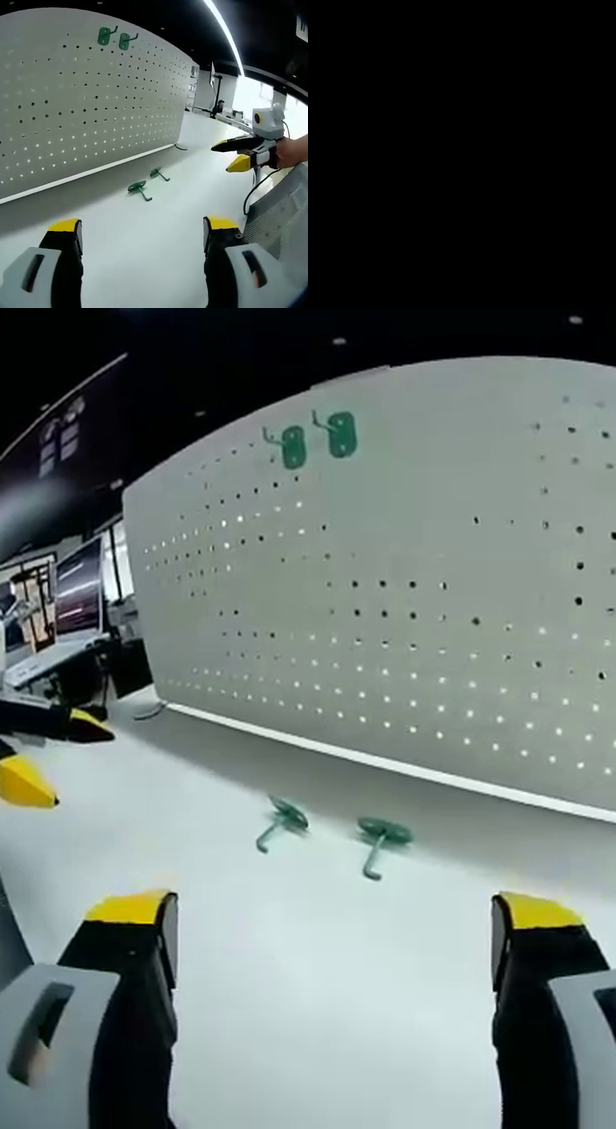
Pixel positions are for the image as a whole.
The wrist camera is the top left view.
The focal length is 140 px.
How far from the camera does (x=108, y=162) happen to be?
33.7cm

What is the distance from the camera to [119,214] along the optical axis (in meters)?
0.219

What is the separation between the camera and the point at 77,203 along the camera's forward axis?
0.217m

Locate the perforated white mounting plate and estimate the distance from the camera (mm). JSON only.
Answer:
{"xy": [63, 102], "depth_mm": 192}

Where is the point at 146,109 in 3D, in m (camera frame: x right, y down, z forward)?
(-0.019, -0.122, 0.365)

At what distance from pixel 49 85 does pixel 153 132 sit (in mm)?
325

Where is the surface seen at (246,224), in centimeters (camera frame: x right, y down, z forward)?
(21.2, 15.5, 22.2)

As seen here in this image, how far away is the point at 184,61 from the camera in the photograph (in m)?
0.397

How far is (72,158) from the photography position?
0.252 meters

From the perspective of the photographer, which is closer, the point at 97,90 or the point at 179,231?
the point at 179,231

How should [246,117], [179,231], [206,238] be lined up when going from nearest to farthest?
1. [206,238]
2. [179,231]
3. [246,117]

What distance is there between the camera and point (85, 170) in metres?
0.288

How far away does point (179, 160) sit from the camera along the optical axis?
453 mm

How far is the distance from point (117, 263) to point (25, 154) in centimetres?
24.2

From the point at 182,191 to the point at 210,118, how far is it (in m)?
1.746

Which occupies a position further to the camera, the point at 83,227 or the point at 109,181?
the point at 109,181

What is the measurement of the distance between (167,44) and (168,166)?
37.9 centimetres

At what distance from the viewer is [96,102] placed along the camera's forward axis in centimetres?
24.5
